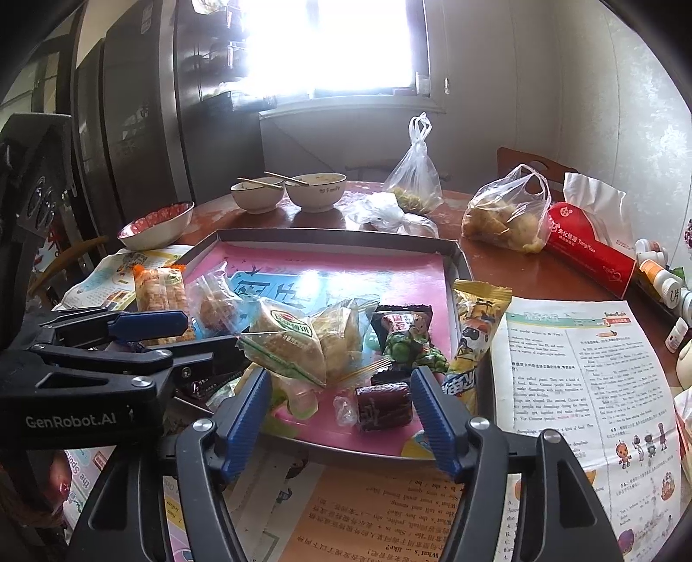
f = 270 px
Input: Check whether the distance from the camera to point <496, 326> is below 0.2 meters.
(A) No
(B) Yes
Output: (B)
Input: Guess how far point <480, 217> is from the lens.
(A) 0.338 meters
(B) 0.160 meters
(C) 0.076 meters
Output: (A)
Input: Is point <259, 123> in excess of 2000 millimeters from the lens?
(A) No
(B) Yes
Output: (A)
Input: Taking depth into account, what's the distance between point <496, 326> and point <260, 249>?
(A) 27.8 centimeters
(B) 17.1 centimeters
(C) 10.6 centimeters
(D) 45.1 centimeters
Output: (A)
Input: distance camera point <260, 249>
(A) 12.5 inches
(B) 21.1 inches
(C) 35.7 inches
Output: (A)
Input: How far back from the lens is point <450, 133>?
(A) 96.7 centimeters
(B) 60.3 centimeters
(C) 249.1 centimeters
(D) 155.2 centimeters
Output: (A)
